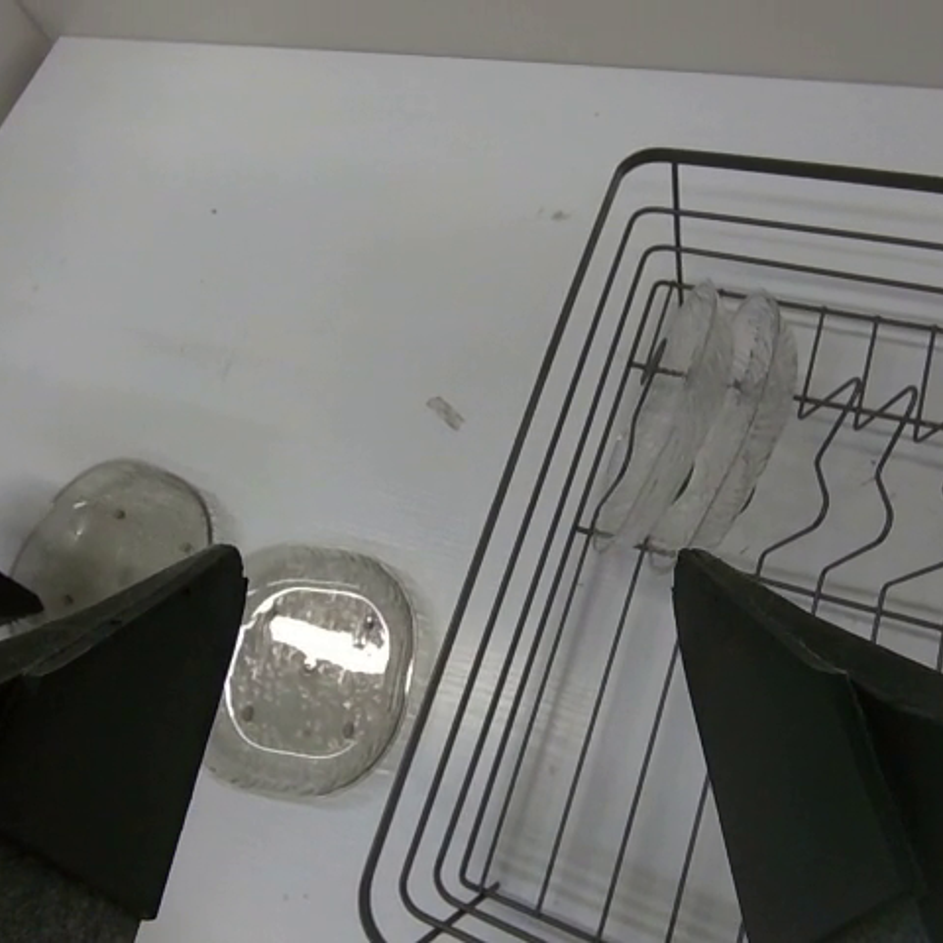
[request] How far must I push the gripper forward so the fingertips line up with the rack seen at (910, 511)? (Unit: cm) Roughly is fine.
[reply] About 17 centimetres, forward only.
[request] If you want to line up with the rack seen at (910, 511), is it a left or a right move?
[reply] My answer: right.
